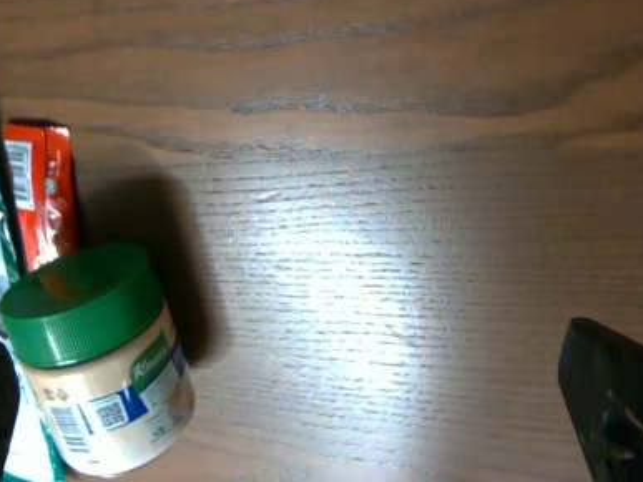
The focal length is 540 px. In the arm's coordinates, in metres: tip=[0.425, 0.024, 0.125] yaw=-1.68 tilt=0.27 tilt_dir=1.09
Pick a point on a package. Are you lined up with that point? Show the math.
Package: pixel (37, 142)
Spot straight below the gripper: (358, 162)
Offset right in the image ≈ -0.150 m
Offset up in the image ≈ -0.001 m
Image right, in the arm's axes = (cos(yaw), sin(yaw)) = (cos(-1.68), sin(-1.68)) = (-0.109, -0.994)
Image up, in the arm's axes = (-sin(yaw), cos(yaw)) = (0.994, -0.109)
Move = offset right * image right + offset up * image up = -0.150 * (-0.109, -0.994) + (-0.001) * (0.994, -0.109) = (0.015, 0.149) m
Goal = tip + move = (0.425, 0.024) + (0.015, 0.149) = (0.440, 0.173) m
Distance to move = sqrt(0.015^2 + 0.149^2) = 0.150 m
Lined up (within 0.02 m)? 0.150 >= 0.02, so no
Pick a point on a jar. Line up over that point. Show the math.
Jar: pixel (85, 309)
Spot straight below the gripper: (358, 162)
Offset right in the image ≈ -0.099 m
Offset up in the image ≈ -0.053 m
Image right, in the arm's axes = (cos(yaw), sin(yaw)) = (cos(-1.68), sin(-1.68)) = (-0.109, -0.994)
Image up, in the arm's axes = (-sin(yaw), cos(yaw)) = (0.994, -0.109)
Move = offset right * image right + offset up * image up = -0.099 * (-0.109, -0.994) + (-0.053) * (0.994, -0.109) = (-0.042, 0.104) m
Goal = tip + move = (0.425, 0.024) + (-0.042, 0.104) = (0.383, 0.128) m
Distance to move = sqrt((-0.042)^2 + 0.104^2) = 0.112 m
Lined up already (within 0.02 m)? 0.112 >= 0.02, so no
